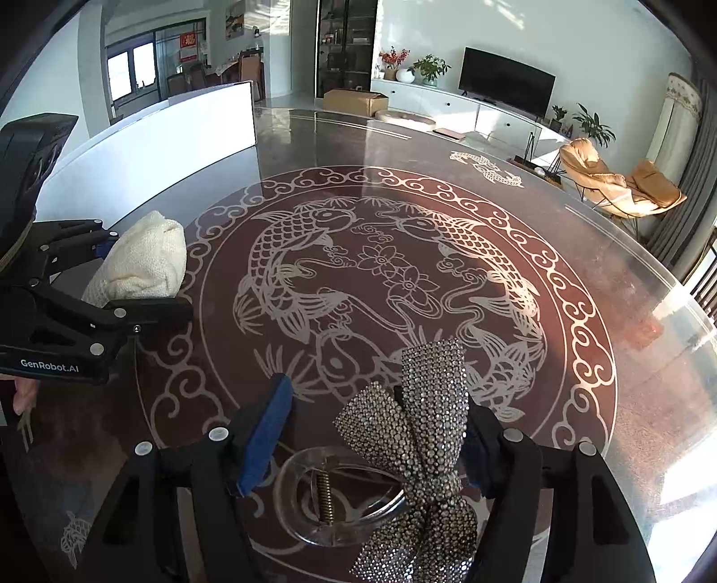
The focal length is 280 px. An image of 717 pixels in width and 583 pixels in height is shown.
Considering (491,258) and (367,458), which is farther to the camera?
(491,258)

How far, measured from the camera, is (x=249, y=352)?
141mm

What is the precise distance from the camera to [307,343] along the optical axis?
0.483 ft

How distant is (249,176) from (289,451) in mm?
285

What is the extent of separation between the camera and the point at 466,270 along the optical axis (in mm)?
192

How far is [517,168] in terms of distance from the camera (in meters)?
0.353

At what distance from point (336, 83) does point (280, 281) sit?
3.428m

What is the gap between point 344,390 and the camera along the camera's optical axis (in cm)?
13.2

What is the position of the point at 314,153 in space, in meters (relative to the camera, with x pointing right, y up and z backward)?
(-0.062, 0.203, -0.315)

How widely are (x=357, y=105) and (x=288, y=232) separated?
2729 mm

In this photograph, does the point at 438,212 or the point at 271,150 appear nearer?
the point at 438,212

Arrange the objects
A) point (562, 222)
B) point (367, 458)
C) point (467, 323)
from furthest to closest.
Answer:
point (562, 222), point (467, 323), point (367, 458)

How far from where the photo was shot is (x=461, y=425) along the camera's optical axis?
0.082 metres

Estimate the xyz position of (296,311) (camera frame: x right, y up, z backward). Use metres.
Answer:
(-0.039, -0.001, -0.160)

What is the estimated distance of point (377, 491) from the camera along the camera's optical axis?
103mm

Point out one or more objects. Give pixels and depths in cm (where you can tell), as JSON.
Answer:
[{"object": "rhinestone bow", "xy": [429, 425], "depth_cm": 8.2}, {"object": "clear plastic hair clip", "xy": [340, 498]}, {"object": "white container", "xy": [179, 120], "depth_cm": 21.0}]

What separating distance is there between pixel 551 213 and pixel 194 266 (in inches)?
15.28

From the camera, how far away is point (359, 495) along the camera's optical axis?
0.101 m
